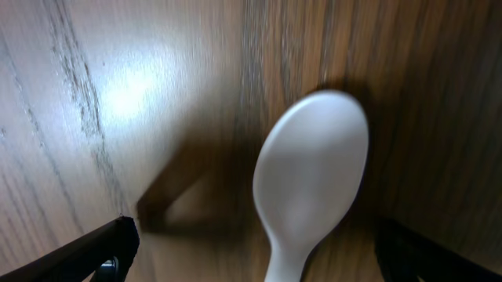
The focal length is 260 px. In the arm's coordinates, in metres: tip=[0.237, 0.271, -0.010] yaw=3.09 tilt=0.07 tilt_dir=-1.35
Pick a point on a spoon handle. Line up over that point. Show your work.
Spoon handle: pixel (286, 262)
Spot straight below the gripper: (250, 225)
Error right in the image ≈ 0.015 m
Error up in the image ≈ -0.013 m
Image right, in the arm's axes = (cos(yaw), sin(yaw)) = (cos(3.09), sin(3.09)) = (-0.999, 0.052)
Image up, in the arm's axes = (-sin(yaw), cos(yaw)) = (-0.052, -0.999)
Move = error right * image right + error up * image up = 0.015 * (-0.999, 0.052) + (-0.013) * (-0.052, -0.999) = (-0.014, 0.014) m
Goal = tip + move = (0.237, 0.271) + (-0.014, 0.014) = (0.223, 0.285) m
Length of the move = sqrt((-0.014)^2 + 0.014^2) = 0.01980 m
Lined up already (within 0.02 m)? 0.01980 < 0.02, so yes
